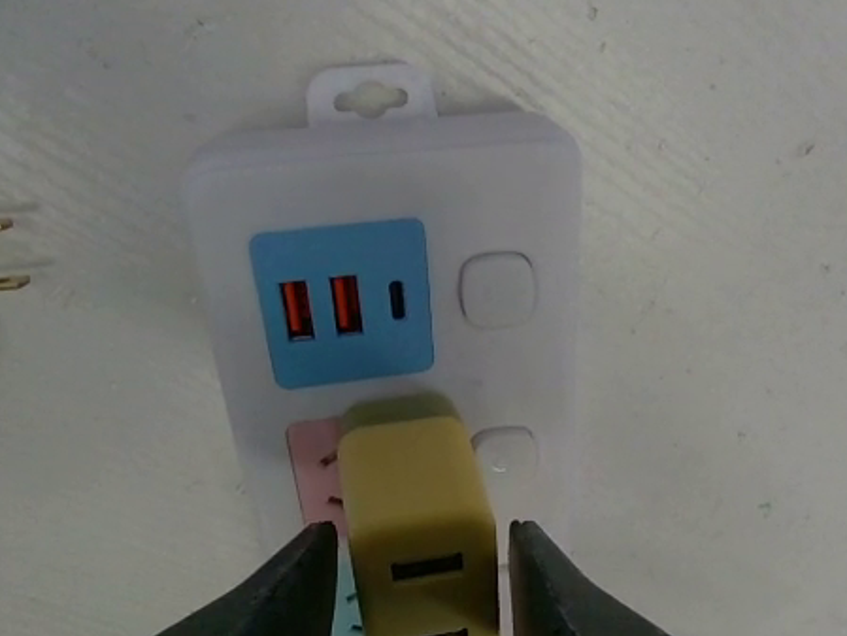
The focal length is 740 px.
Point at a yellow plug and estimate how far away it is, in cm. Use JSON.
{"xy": [421, 521], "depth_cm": 12.8}
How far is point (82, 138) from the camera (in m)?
0.153
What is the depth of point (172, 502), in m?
0.198
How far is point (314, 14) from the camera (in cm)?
15.0
